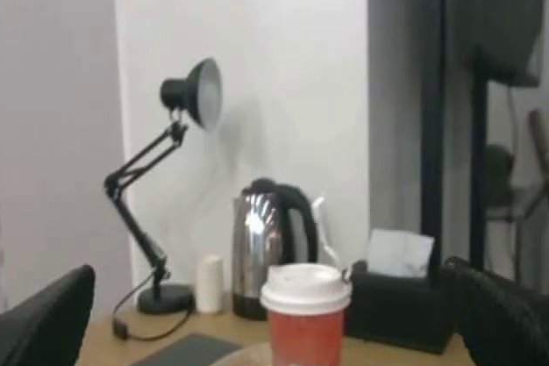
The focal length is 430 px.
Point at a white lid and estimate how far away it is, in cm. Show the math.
Position in the image: (298, 288)
Edges: (261, 289), (351, 289)
Span in the image = 351 - 261 = 90 px
Physical span ~ 8.9 cm
Distance = focal length * physical span / span in the image = 430 * 8.9 / 90 = 42.5 cm
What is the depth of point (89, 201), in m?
1.437
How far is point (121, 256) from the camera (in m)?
1.508
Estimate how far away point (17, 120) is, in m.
1.299
